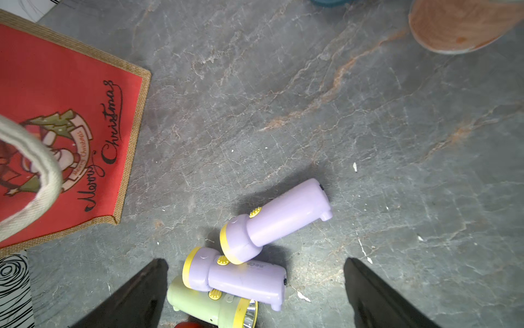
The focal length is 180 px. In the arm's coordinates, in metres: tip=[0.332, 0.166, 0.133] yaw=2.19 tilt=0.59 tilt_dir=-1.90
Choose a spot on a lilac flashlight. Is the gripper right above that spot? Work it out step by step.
Lilac flashlight: pixel (297, 207)
Spot straight below the gripper: (291, 219)
Offset right in the picture ≈ 0.006 m
Offset up in the picture ≈ 0.012 m
Picture right, in the arm's axes = (cos(yaw), sin(yaw)) = (cos(2.19), sin(2.19)) = (-0.580, 0.814)
Picture up, in the arm's axes = (-sin(yaw), cos(yaw)) = (-0.814, -0.580)
Move = offset right × picture right + offset up × picture up = 0.006 × (-0.580, 0.814) + 0.012 × (-0.814, -0.580) = (-0.013, -0.002) m
Target = tip + move = (0.332, 0.166) + (-0.013, -0.002) = (0.319, 0.164) m
Length of the move = √((-0.013)² + (-0.002)²) = 0.013 m
Lined up (within 0.02 m)? 0.013 < 0.02, so yes
